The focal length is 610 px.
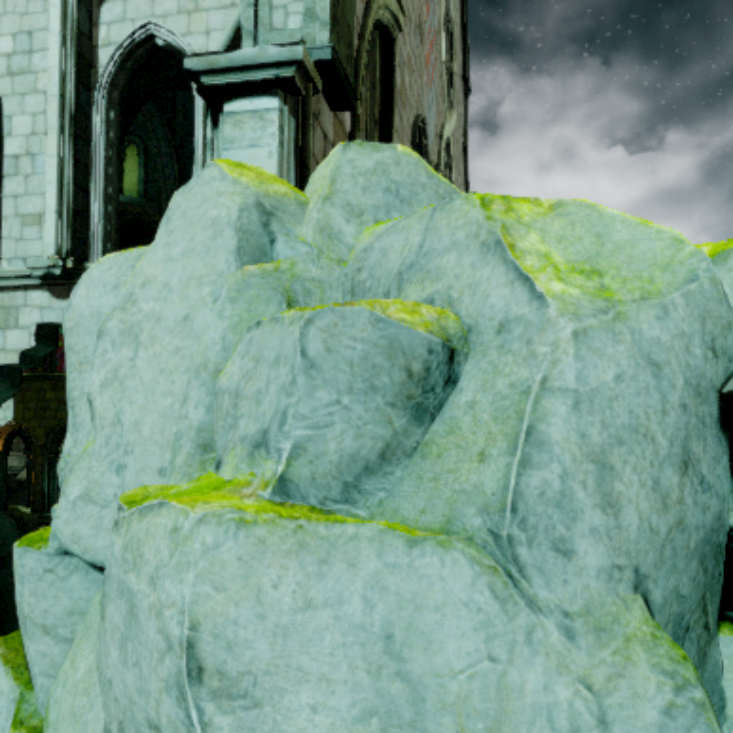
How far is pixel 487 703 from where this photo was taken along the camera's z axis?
2.60m

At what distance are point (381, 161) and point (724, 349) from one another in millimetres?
3374

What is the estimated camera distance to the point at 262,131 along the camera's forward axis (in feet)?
20.3

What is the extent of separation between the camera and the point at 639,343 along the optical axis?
10.4ft

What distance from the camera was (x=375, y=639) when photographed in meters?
2.65

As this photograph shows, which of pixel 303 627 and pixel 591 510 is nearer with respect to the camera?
pixel 303 627

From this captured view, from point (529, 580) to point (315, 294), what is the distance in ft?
9.72

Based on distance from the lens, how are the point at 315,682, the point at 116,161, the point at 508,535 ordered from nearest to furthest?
the point at 315,682 < the point at 508,535 < the point at 116,161

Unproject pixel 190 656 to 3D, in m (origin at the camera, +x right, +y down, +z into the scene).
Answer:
(-0.77, 1.28, 2.57)

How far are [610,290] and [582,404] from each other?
0.71 m

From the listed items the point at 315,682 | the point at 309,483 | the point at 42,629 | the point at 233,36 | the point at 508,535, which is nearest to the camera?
the point at 315,682

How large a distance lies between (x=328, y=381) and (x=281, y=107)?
384 cm

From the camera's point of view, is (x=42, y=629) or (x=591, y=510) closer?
(x=591, y=510)

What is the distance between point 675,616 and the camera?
10.3 feet

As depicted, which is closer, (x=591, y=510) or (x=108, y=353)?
(x=591, y=510)

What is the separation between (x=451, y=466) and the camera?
320 centimetres

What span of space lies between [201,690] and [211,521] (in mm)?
734

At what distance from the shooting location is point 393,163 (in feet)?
18.5

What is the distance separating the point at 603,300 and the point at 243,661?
2.55m

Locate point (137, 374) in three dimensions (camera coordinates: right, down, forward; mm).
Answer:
(-1921, 95, 5260)

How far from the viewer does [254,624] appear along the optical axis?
262cm

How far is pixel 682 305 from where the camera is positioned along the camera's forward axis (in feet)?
10.8

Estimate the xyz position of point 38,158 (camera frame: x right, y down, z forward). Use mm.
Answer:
(-6470, -4034, 13035)
